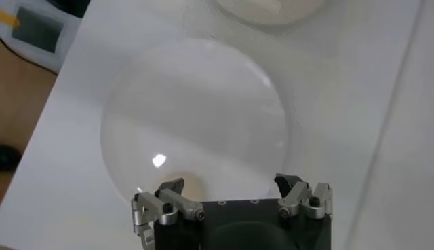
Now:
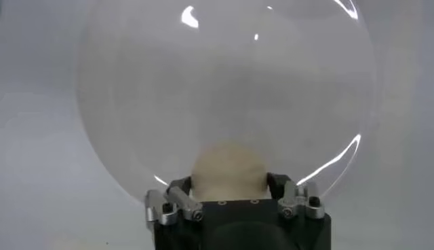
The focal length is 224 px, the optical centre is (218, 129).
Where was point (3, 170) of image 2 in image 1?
[40, 157]
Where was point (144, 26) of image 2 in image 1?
[148, 87]
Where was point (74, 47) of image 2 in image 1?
[101, 90]
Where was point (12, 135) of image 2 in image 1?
[51, 137]
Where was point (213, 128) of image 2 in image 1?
[177, 158]
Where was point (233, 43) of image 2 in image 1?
[202, 107]
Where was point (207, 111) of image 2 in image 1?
[176, 147]
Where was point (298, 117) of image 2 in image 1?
[233, 163]
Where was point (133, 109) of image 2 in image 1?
[129, 136]
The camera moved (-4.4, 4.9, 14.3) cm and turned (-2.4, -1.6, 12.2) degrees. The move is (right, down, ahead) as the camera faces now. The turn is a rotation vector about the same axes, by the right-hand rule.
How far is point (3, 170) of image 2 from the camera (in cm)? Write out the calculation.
In image 1: (40, 157)
Lens distortion: small
Without the rotation = (40, 157) rotated by (2.4, 1.6, -12.2) degrees = (60, 182)
Shift in x = 60 - 3 = 57 px
Pixels from centre = 60 - 218 = -158 px
Depth = (focal length * move right - pixels from centre * move ahead) / shift = (224 * (-4.4) - (-158) * 14.3) / 57 = (-985.6 - (-2259.4)) / 57 = 1273.8 / 57 = 22.3 cm
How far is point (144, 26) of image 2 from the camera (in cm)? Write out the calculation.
In image 1: (148, 87)
Lens distortion: small
Without the rotation = (148, 87) rotated by (2.4, 1.6, -12.2) degrees = (146, 93)
Shift in y = 93 - 26 = 67 px
Pixels from centre = 93 - 129 = -36 px
Depth = (focal length * move down - pixels from centre * move ahead) / shift = (224 * 4.9 - (-36) * 14.3) / 67 = (1097.6 - (-514.8)) / 67 = 1612.4 / 67 = 24.1 cm
